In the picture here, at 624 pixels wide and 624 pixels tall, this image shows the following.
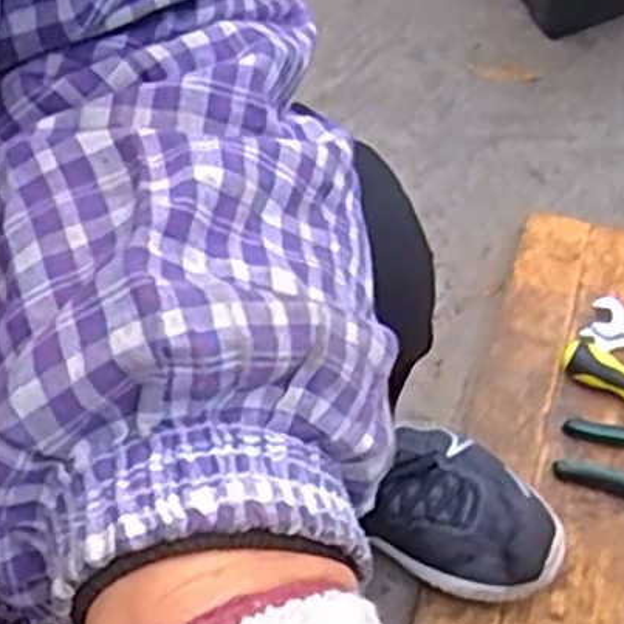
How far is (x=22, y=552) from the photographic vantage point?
23.0 cm

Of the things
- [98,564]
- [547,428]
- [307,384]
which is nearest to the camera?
[98,564]

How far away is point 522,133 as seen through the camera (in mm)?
986

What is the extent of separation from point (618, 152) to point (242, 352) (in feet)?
2.726

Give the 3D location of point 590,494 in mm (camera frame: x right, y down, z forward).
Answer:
(220, 143, 759)

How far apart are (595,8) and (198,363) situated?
0.880 meters

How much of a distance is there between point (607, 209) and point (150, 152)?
2.482 ft

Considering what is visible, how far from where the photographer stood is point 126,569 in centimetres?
20.0

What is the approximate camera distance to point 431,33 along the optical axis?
42.89 inches

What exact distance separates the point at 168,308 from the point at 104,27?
0.102 m

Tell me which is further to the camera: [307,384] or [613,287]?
[613,287]

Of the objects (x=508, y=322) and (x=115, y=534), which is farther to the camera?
(x=508, y=322)

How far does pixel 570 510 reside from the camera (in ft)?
2.485

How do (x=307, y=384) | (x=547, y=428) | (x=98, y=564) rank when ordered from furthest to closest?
(x=547, y=428), (x=307, y=384), (x=98, y=564)

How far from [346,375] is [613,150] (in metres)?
0.806

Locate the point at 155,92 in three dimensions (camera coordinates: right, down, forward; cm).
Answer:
(-4.1, -5.8, 25.9)

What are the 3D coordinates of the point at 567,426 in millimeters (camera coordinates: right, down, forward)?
(211, 93, 793)

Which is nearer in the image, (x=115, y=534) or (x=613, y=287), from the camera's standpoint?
(x=115, y=534)

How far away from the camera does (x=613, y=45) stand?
3.296 ft

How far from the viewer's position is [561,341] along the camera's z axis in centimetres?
83.1

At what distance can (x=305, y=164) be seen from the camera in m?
0.260

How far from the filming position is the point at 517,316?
86.0cm

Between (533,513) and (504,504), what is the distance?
22mm
